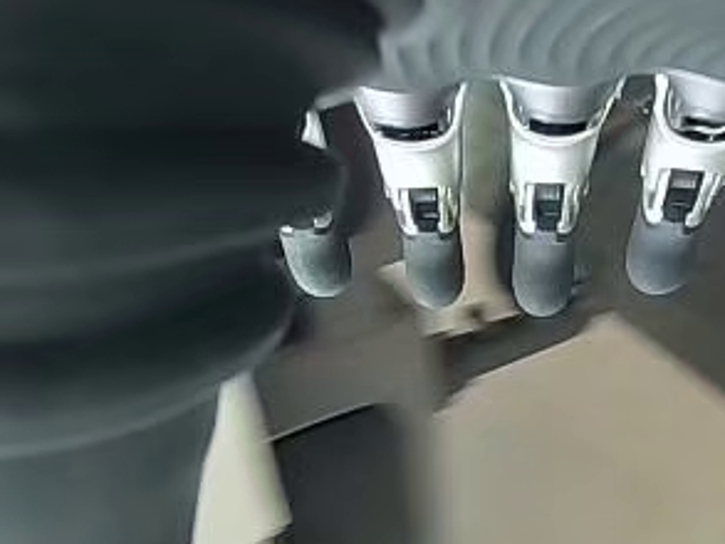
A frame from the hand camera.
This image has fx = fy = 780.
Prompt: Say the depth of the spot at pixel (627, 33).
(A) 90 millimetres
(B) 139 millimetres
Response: A

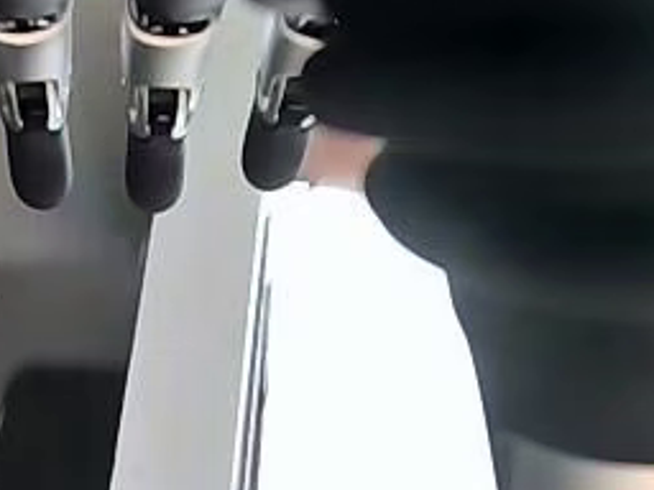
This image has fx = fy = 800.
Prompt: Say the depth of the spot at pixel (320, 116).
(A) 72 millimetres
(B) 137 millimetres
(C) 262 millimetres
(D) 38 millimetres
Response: A

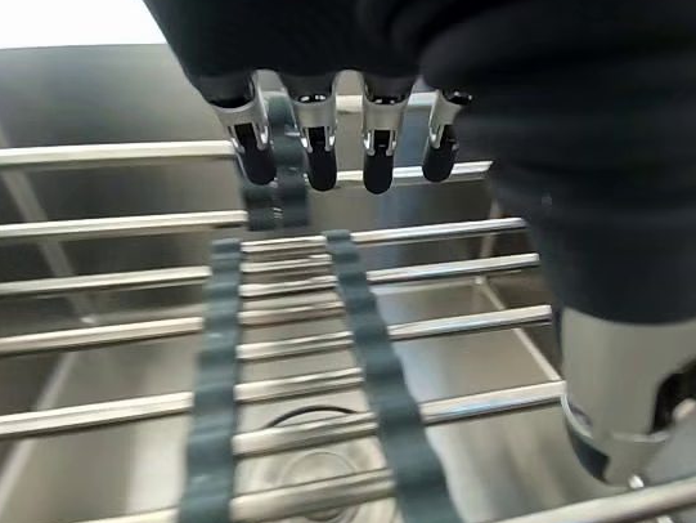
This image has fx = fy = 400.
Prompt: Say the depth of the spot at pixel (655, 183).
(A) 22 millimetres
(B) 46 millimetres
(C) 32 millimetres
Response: B

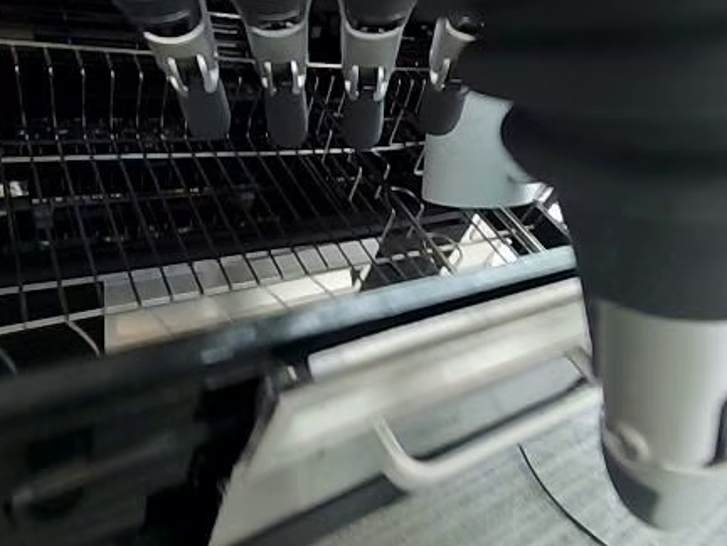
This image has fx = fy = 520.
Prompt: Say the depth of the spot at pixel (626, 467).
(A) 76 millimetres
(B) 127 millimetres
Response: A

